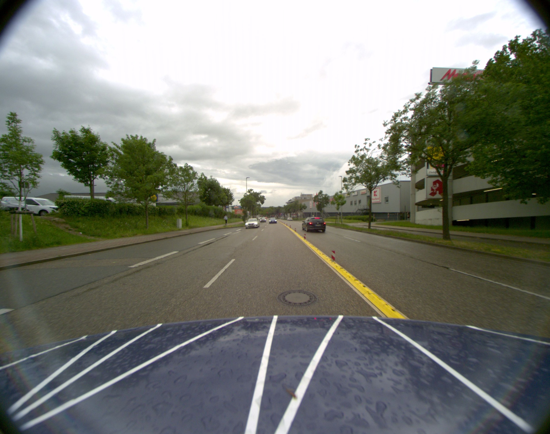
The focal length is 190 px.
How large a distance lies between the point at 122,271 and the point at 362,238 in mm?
13510

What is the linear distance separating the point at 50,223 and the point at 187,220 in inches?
577

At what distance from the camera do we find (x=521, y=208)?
53.8ft

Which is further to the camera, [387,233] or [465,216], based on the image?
[465,216]

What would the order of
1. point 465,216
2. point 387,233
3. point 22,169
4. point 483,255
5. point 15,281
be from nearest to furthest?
point 15,281
point 483,255
point 22,169
point 387,233
point 465,216

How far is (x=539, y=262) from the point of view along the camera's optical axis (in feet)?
20.7

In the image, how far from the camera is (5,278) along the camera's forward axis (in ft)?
18.7

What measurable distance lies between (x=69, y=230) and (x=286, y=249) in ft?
52.0

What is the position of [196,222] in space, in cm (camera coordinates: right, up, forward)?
(-1403, -65, 3401)

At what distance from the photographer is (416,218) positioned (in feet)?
92.5

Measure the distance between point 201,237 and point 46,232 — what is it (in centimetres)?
917

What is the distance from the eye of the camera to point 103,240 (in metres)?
13.3

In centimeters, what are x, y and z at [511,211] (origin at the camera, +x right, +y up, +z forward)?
(2060, 70, 1688)

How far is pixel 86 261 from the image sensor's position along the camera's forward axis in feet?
26.0

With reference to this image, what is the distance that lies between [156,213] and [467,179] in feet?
119

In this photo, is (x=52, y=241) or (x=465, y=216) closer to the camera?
(x=52, y=241)

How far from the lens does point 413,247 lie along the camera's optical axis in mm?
10143

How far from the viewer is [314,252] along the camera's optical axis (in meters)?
8.55

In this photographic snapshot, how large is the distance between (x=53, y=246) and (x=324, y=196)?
35.4 m

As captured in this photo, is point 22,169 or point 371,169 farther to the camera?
point 371,169

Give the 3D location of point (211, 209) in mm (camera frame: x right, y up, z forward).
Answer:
(-14497, 2200, 43316)

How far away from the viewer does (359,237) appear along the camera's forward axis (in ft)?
48.0

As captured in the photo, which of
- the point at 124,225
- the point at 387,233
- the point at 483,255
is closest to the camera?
the point at 483,255
